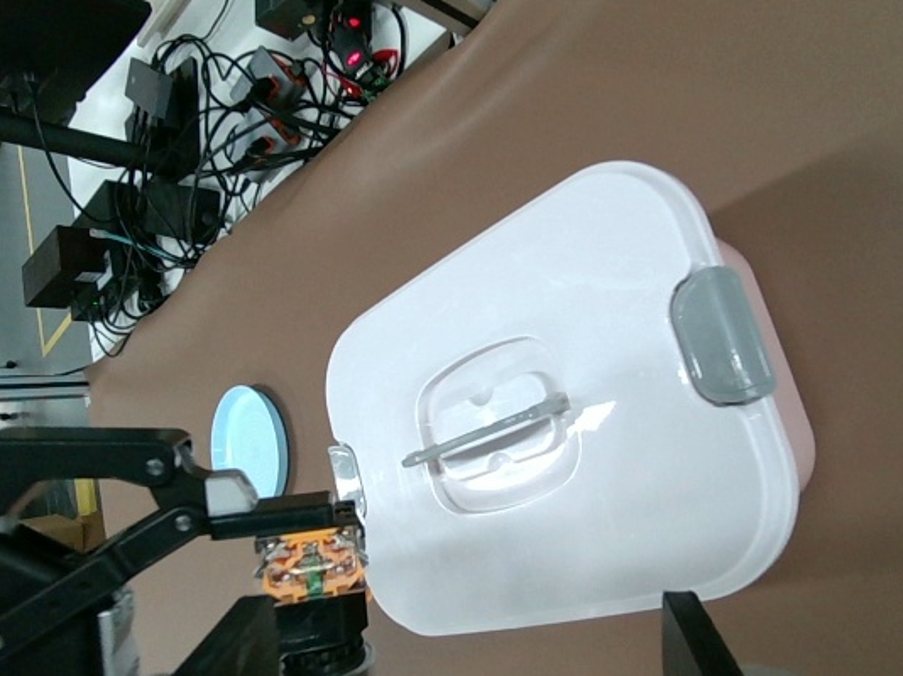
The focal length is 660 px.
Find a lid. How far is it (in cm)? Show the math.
Pixel: (555, 419)
Opposite edges: (493, 228), (612, 612)
Apparent size = sqrt((612 - 493)**2 + (612 - 228)**2) = 402 px
True size ~ 23.2 cm
Distance from the camera = focal length * true size / apparent size = 660 * 23.2 / 402 = 38.1 cm
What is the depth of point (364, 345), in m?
0.483
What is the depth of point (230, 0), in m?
0.937
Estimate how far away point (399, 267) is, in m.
0.695
